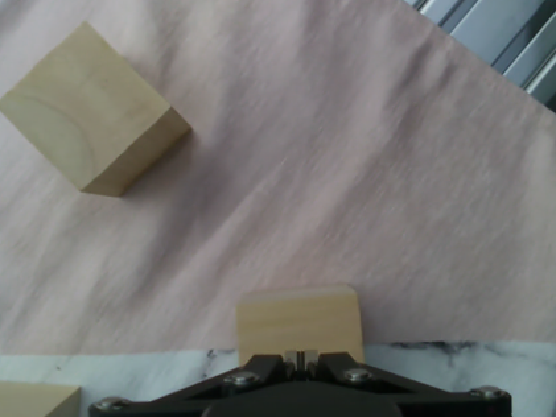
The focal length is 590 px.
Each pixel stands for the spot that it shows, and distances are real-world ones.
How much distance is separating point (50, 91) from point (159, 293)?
0.411ft

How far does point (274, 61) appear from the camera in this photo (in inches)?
13.80

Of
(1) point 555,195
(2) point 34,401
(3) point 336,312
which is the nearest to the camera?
(3) point 336,312

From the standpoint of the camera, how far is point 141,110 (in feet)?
0.953

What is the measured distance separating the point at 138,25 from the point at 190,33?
0.031m

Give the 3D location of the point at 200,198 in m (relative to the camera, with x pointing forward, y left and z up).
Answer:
(0.348, 0.045, 0.006)

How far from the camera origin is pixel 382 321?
34.7cm

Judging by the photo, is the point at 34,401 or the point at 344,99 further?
the point at 344,99

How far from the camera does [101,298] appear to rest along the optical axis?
0.347 metres

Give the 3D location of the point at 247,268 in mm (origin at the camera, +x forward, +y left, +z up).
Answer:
(347, 17, -35)

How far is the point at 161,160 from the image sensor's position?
0.348 metres

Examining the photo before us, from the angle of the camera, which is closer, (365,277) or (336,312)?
(336,312)

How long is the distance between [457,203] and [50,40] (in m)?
0.255

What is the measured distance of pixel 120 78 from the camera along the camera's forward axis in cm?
29.1

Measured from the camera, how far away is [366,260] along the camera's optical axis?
347 millimetres

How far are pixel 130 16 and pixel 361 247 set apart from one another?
191 mm

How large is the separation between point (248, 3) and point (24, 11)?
0.423ft

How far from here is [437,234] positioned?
347mm

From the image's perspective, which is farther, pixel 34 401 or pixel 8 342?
pixel 8 342

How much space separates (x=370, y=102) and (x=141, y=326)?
0.185 meters

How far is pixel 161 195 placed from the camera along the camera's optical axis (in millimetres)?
348

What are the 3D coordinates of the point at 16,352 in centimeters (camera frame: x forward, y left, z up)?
(34.7, 14.6, -8.1)

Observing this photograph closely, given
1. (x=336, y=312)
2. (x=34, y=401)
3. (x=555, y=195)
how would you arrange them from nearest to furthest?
1. (x=336, y=312)
2. (x=34, y=401)
3. (x=555, y=195)
